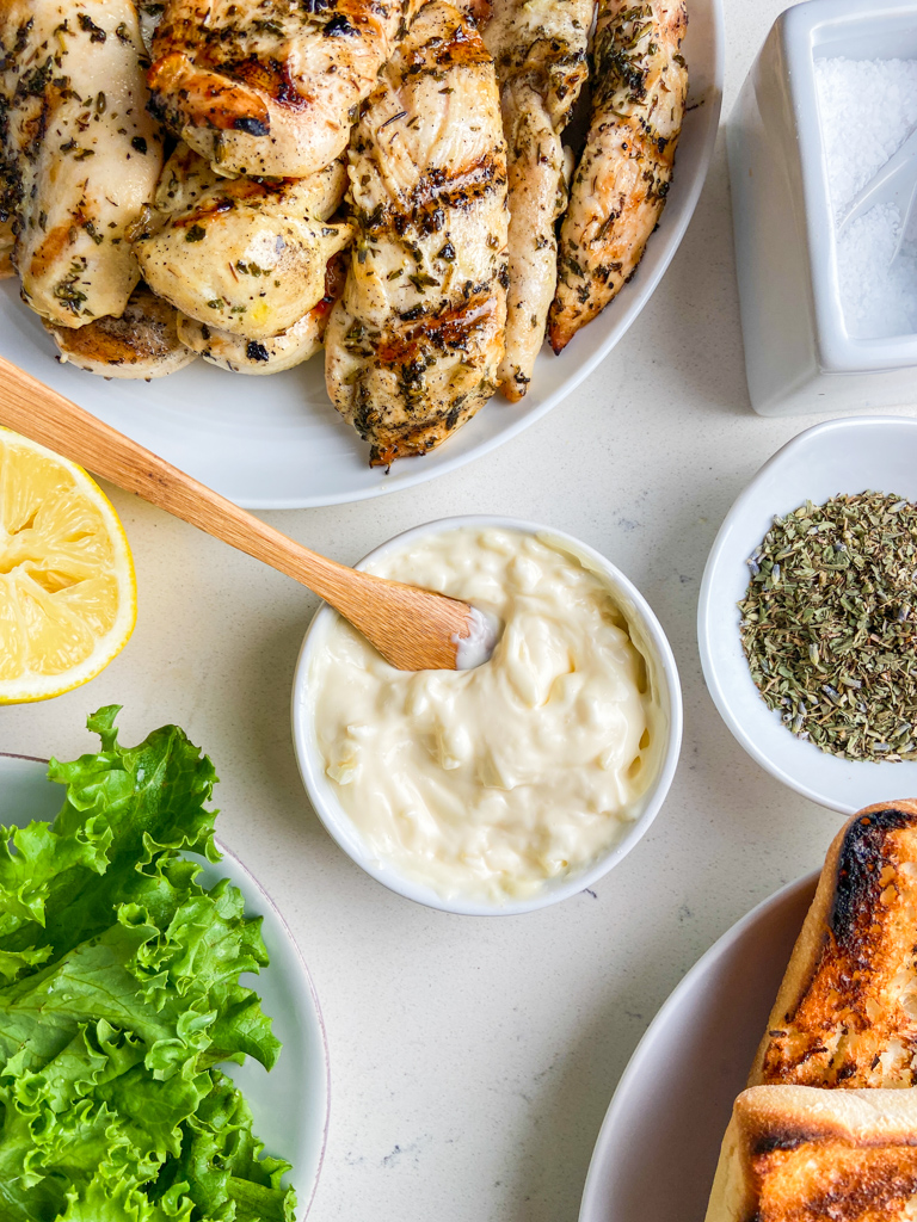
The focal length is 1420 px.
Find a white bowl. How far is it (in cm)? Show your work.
Position in the image: (553, 888)
Edge pixels: (325, 822), (663, 640)
Apparent size = √((663 - 325)² + (822 - 640)²) = 384 px
Real size ≈ 9.4 cm
Distance from the camera = focal length · real size / apparent size = 1420 · 9.4 / 384 = 34.8 cm
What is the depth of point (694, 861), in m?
0.376
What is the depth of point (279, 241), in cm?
31.1
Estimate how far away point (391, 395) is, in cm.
33.4
